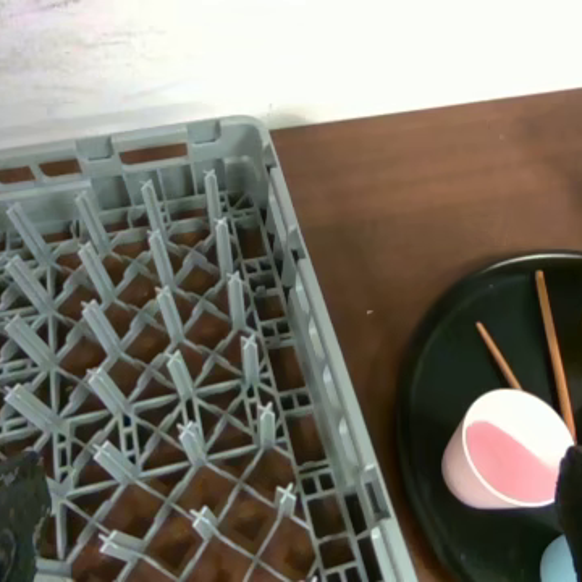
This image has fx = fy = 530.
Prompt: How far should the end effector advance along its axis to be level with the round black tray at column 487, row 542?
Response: about 201 mm

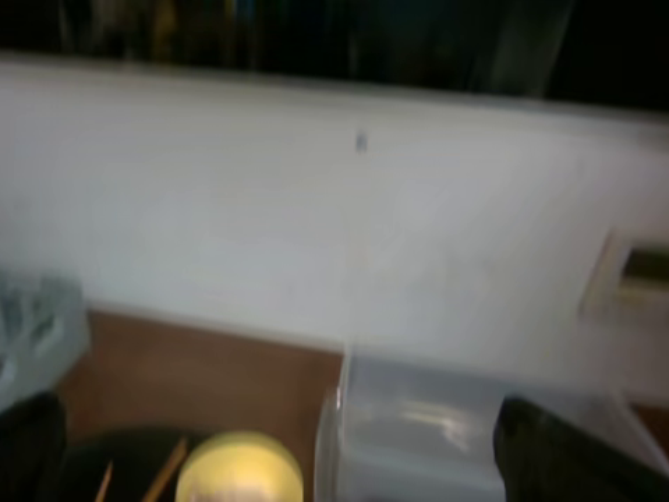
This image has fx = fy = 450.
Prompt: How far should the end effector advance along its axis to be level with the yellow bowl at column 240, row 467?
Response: about 263 mm

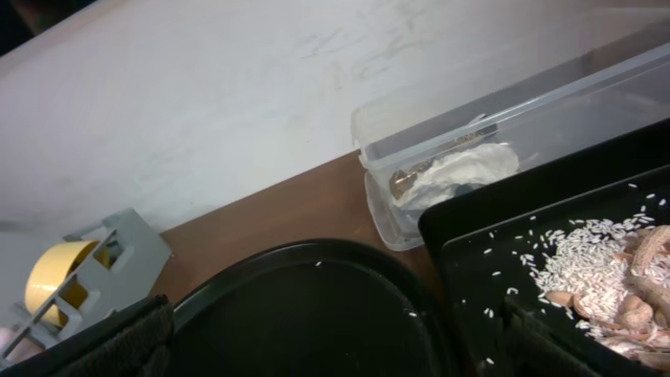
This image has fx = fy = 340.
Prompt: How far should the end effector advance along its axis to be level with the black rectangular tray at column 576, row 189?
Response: about 214 mm

